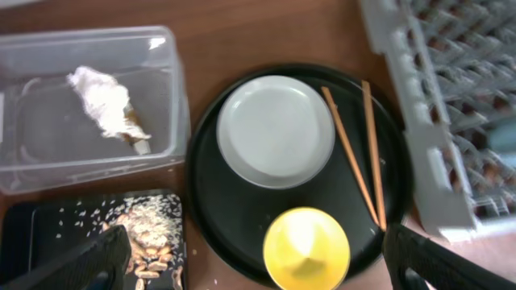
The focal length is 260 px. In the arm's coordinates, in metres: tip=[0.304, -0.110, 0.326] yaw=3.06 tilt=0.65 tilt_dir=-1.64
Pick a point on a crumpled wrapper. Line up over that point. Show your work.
Crumpled wrapper: at (106, 101)
Spot straight below the gripper: (260, 206)
Gap right in the picture ≈ -0.246 m
Gap up in the picture ≈ 0.161 m
Picture right, in the arm's axes = (cos(yaw), sin(yaw)) = (cos(3.06), sin(3.06)) = (-0.997, 0.082)
Picture up, in the arm's axes = (-sin(yaw), cos(yaw)) = (-0.082, -0.997)
Move = gap right × picture right + gap up × picture up = -0.246 × (-0.997, 0.082) + 0.161 × (-0.082, -0.997) = (0.232, -0.181) m
Goal = tip + move = (0.304, -0.110) + (0.232, -0.181) = (0.536, -0.291) m
Length of the move = √(0.232² + (-0.181)²) = 0.294 m
Already lined up (within 0.02 m)? 0.294 ≥ 0.02, so no
